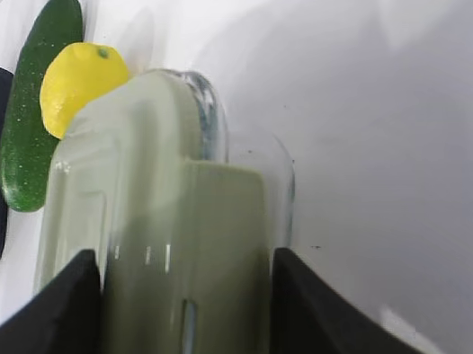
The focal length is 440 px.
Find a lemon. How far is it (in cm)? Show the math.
Location: (86, 70)
Endpoints: (41, 112), (113, 49)
Apparent span = sqrt((113 - 41)^2 + (112 - 49)^2) = 96 px
Physical span ≈ 5.5 cm
Distance = focal length * physical span / apparent span = 440 * 5.5 / 96 = 25.2 cm
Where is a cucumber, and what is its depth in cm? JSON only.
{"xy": [26, 146], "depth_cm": 32.3}
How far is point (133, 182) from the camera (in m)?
0.109
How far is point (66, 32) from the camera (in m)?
0.331
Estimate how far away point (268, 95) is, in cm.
16.6
